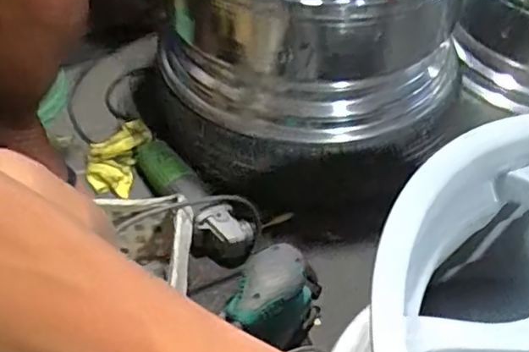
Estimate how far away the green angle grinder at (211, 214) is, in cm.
94.6
